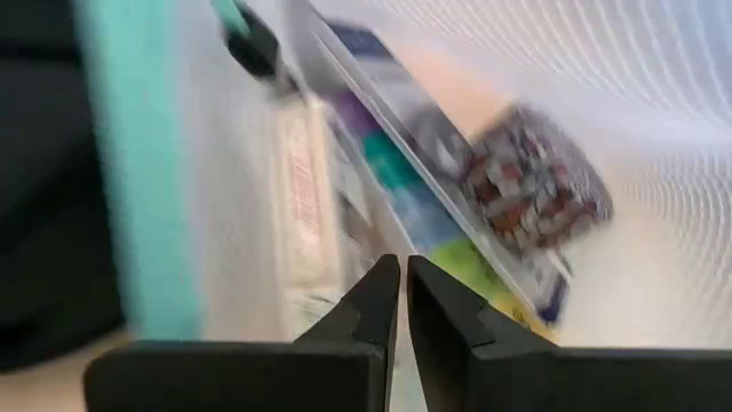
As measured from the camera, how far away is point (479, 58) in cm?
34.3

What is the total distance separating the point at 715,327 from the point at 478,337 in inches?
9.84

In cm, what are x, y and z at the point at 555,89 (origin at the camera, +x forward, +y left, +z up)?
(32.2, -16.3, 10.5)

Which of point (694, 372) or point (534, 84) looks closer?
point (694, 372)

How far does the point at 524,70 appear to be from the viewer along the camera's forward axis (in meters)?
0.335

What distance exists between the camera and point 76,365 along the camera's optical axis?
0.205 meters

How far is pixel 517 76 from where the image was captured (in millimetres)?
332

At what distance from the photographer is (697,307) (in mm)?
224

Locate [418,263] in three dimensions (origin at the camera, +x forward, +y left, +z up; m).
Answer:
(0.095, -0.012, -0.014)

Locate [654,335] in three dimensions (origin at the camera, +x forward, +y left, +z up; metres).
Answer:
(0.215, -0.168, -0.074)

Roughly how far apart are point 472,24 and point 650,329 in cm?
29.6

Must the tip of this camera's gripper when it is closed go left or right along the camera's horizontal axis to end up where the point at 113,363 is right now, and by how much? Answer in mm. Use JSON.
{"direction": "left", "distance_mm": 35}

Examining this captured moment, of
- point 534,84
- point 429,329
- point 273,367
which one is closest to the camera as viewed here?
point 273,367

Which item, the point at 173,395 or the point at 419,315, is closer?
the point at 173,395

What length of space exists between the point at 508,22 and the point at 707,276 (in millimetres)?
270

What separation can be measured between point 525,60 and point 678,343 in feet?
0.831

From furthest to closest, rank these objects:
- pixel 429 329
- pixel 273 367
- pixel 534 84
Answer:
pixel 534 84 → pixel 429 329 → pixel 273 367

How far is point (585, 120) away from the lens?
11.90 inches

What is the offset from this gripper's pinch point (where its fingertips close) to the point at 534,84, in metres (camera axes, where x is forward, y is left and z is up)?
(0.217, -0.136, 0.130)

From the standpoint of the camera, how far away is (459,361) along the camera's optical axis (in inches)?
2.44

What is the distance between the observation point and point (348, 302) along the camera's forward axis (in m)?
0.073

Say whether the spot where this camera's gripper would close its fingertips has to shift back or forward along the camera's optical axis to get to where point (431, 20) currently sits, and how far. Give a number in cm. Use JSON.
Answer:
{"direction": "forward", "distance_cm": 25.4}

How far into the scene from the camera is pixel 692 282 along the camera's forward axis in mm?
231

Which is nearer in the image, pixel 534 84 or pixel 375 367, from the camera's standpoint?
pixel 375 367

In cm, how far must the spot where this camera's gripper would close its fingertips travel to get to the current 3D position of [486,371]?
5.8

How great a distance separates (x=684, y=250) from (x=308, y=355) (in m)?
0.297
